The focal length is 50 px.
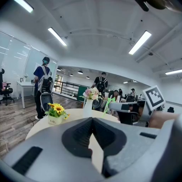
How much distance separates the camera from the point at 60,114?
1.269ft

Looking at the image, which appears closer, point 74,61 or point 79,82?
point 74,61

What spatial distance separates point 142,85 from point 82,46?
5668 millimetres

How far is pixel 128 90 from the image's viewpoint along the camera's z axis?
12.954 ft

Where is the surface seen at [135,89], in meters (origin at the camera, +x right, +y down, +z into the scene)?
(3.844, -0.140, 3.802)

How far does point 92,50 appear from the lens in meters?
2.770

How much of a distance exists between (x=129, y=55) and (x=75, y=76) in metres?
4.391

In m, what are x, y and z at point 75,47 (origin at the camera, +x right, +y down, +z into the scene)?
(-1.018, -2.876, 2.911)

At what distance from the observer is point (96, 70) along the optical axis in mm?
2965

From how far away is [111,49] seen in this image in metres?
2.602

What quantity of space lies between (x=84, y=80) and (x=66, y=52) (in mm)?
2576

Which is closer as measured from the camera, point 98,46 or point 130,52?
point 130,52

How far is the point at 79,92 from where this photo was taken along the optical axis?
117.41 inches

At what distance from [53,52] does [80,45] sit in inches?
67.41

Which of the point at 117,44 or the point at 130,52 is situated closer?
the point at 130,52

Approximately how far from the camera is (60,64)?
316.8 cm

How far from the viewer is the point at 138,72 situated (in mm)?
2495
